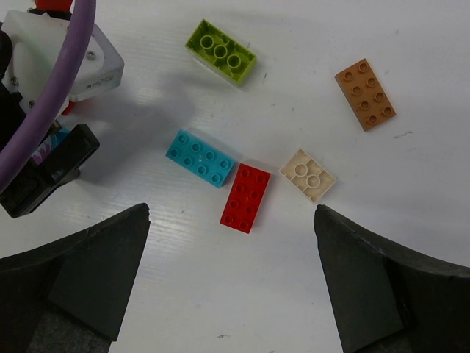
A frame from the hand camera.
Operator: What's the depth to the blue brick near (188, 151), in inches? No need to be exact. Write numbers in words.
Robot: Eleven inches.
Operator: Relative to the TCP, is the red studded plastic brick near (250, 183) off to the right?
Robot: Yep.
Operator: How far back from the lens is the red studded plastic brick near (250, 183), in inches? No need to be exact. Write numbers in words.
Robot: Eleven inches.
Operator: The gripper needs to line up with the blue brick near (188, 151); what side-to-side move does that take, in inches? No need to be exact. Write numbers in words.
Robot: Two inches left.
